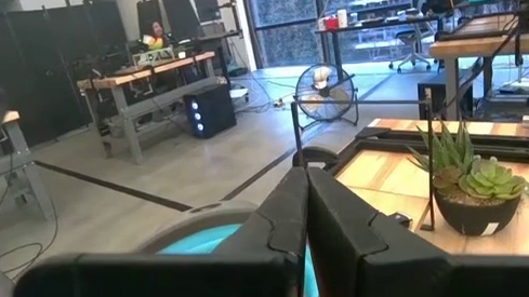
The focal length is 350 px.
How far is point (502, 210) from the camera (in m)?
0.412
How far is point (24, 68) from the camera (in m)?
3.663
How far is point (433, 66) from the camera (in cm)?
409.5
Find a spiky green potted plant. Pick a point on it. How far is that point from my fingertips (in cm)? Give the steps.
Where the fingertips would meet: at (310, 182), depth: about 11.0 cm
Spiky green potted plant: at (478, 188), depth: about 42.6 cm
Ahead = object depth - fingertip depth = 42.6 - 11.0 = 31.6 cm
Right of the fingertips: about 23.6 cm
Down from the fingertips: about 6.4 cm
Distance = sqrt(ahead^2 + right^2 + down^2) = sqrt(31.6^2 + 23.6^2 + 6.4^2) = 40.0 cm
